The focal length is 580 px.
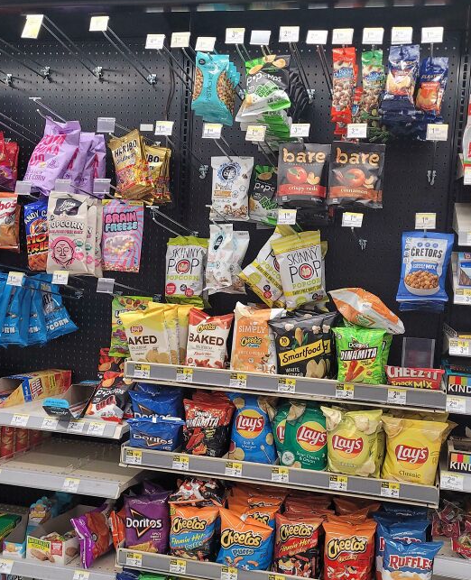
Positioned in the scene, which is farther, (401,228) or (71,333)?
(71,333)

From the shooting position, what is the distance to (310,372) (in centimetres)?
252

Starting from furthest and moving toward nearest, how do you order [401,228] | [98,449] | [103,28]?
[98,449]
[401,228]
[103,28]

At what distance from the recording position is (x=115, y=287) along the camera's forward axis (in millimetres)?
3146

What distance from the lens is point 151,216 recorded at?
321cm

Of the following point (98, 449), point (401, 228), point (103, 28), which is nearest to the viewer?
point (103, 28)

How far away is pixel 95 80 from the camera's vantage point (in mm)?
3291

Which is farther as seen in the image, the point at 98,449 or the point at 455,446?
the point at 98,449

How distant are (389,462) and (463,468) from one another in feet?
0.99

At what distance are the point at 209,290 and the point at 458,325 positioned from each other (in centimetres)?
122

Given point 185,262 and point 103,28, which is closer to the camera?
point 103,28

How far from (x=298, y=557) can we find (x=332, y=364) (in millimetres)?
858

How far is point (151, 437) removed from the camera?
8.95 ft

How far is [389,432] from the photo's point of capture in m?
2.43

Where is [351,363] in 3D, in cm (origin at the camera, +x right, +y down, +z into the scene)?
(49, 31, 244)

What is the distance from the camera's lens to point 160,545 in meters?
2.73

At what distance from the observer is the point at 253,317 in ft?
8.50

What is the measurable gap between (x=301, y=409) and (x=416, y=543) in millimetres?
723

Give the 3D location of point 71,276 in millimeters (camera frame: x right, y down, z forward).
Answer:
(-873, -72, 3164)

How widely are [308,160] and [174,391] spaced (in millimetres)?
1243

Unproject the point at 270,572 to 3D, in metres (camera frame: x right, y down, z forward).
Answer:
(0.15, 1.24, 2.56)

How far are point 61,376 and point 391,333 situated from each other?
1.86 metres

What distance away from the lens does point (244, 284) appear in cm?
294
